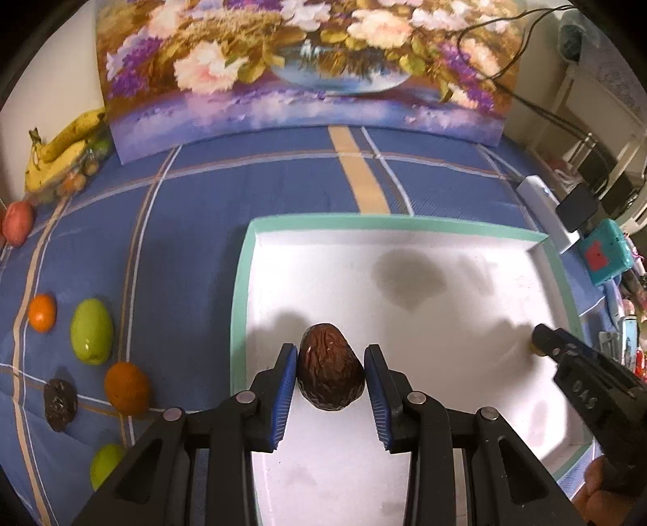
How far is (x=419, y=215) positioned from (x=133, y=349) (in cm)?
25.4

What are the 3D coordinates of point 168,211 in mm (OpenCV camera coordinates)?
(-145, -67, 188)

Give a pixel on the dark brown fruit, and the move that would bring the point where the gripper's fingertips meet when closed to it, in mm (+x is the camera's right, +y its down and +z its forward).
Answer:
[330, 376], offset (2, 6, -24)

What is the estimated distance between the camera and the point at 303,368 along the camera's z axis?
11.2 centimetres

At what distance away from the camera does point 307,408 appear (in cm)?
13.4

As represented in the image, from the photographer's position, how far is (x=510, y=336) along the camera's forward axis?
0.162 m

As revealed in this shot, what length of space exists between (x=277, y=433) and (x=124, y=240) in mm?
220

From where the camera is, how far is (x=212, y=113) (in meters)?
0.220

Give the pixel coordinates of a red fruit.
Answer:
(18,222)

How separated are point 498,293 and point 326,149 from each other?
8.66 inches

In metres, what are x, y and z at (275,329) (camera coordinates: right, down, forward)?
(-0.032, 0.028, 0.153)

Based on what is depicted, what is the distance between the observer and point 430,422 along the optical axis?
0.063 meters

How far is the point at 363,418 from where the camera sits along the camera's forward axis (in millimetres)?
133

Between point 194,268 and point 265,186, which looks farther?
point 265,186

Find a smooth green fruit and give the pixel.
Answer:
[91,331]

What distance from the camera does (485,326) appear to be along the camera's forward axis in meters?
0.164

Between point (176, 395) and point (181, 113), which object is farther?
point (181, 113)

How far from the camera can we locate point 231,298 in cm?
16.1

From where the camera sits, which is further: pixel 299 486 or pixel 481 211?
pixel 481 211

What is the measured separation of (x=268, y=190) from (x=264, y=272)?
83 millimetres
